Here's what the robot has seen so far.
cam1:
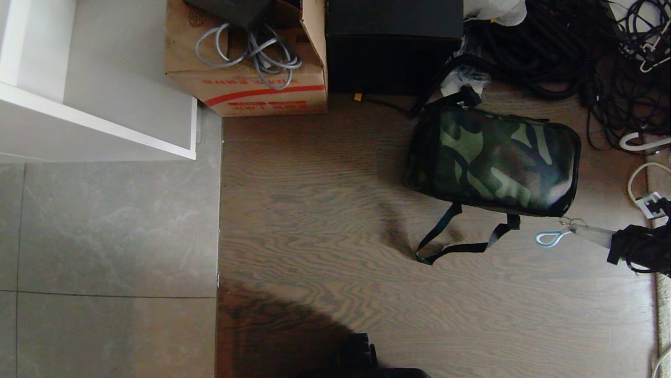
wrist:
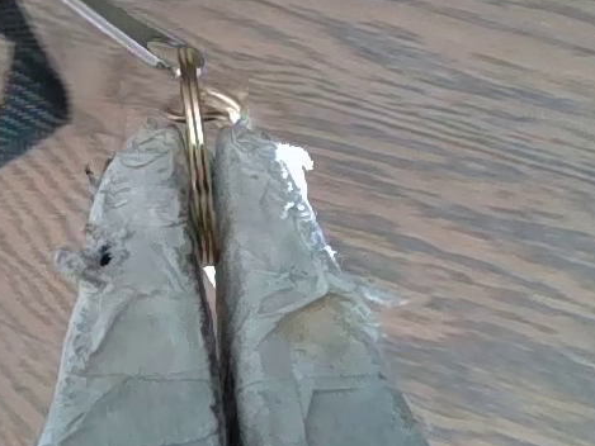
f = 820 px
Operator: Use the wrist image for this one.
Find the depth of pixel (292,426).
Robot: around 7.8 centimetres
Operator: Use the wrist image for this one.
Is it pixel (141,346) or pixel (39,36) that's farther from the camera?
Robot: pixel (39,36)
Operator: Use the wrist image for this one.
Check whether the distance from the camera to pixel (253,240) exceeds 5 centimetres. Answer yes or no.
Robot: yes
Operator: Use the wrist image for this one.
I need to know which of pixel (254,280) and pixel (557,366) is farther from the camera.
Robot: pixel (557,366)
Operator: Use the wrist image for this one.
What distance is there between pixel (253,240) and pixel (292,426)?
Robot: around 2.7 centimetres
